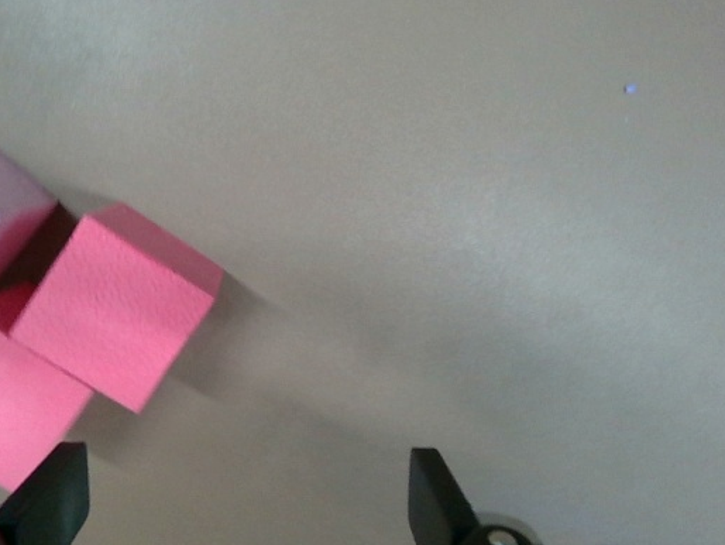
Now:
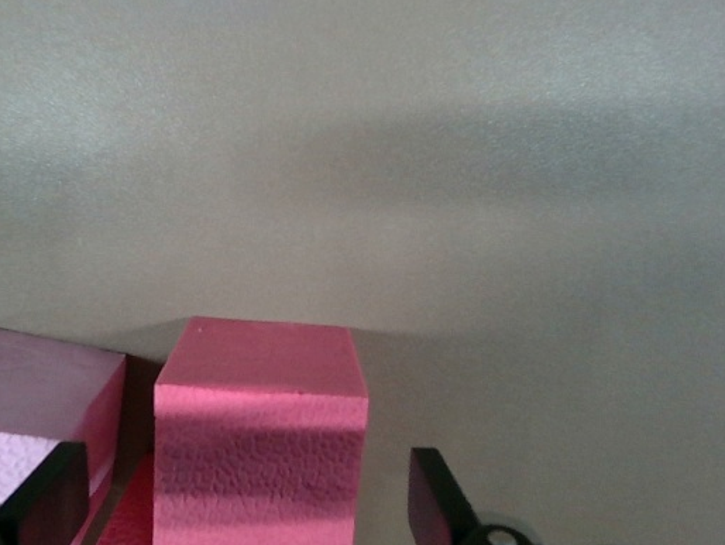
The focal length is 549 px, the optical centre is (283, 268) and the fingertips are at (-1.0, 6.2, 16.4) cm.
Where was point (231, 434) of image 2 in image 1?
[115, 275]
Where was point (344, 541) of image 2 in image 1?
[146, 387]
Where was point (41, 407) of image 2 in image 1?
out of view
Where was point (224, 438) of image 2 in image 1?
[109, 276]
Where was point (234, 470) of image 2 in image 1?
[102, 300]
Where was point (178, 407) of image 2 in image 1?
[91, 238]
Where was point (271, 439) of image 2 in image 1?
[138, 292]
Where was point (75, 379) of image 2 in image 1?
[17, 192]
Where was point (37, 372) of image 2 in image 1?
out of view
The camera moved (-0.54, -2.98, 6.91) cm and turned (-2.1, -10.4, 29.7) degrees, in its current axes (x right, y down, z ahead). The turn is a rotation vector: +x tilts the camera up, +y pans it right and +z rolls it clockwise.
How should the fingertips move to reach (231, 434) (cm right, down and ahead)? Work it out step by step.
Same point in image 1: (115, 275)
Lens distortion: small
With the camera's turn undone = (115, 275) rotated by (2.1, 10.4, -29.7) degrees = (235, 310)
Disparity in y = 310 − 434 = -124 px
Pixels from centre = 310 − 268 = 42 px
Depth = (focal length × move down − pixels from centre × move ahead) / disparity = (549 × (-2.98) − 42 × 6.91) / (-124) = (-1636.02 − 290.22) / (-124) = -1926.24 / (-124) = 15.5 cm
Right of the camera = (x − centre x) × depth / focal length = (231 − 283) × 15.5 / 549 = -1.5 cm
Down from the camera = (y − centre y) × depth / focal length = (434 − 268) × 15.5 / 549 = 4.7 cm
Offset = (right, down, depth) − fingertips = (-1.5, 4.7, 15.5) − (-1.0, 6.2, 16.4) = (-0.5, -1.5, -0.9) cm
If I closed now, would that point be between the fingertips? maybe
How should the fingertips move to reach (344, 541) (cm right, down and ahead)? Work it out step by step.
Same point in image 1: (146, 387)
Lens distortion: small
With the camera's turn undone = (146, 387) rotated by (2.1, 10.4, -29.7) degrees = (314, 391)
Disparity in y = 391 − 541 = -150 px
Pixels from centre = 391 − 268 = 123 px
Depth = (focal length × move down − pixels from centre × move ahead) / disparity = (549 × (-2.98) − 123 × 6.91) / (-150) = (-1636.02 − 849.93) / (-150) = -2485.95 / (-150) = 16.6 cm
Right of the camera = (x − centre x) × depth / focal length = (344 − 283) × 16.6 / 549 = 1.8 cm
Down from the camera = (y − centre y) × depth / focal length = (541 − 268) × 16.6 / 549 = 8.3 cm
Offset = (right, down, depth) − fingertips = (1.8, 8.3, 16.6) − (-1.0, 6.2, 16.4) = (2.8, 2.1, 0.2) cm
If I closed now, would that point be between the fingertips? no
